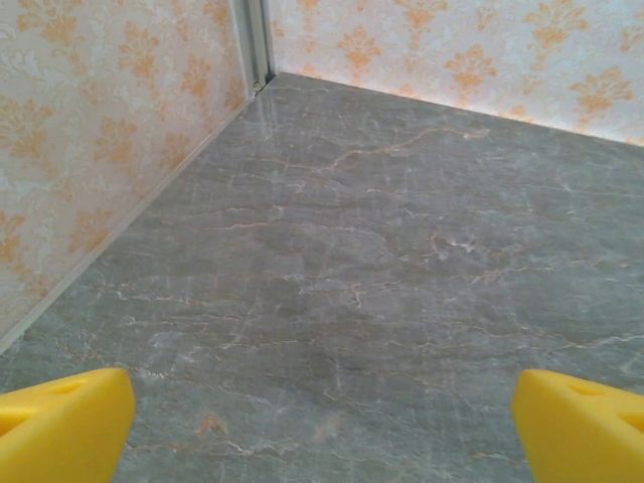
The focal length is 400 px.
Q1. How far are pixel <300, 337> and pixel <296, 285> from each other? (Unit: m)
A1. 0.047

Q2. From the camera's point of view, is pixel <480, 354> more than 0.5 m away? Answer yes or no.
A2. no

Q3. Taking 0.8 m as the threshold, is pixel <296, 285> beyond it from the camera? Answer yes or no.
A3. no

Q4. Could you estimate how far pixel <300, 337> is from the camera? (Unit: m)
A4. 0.295

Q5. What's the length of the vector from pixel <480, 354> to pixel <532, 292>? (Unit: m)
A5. 0.076

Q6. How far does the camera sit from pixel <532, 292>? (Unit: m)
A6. 0.315

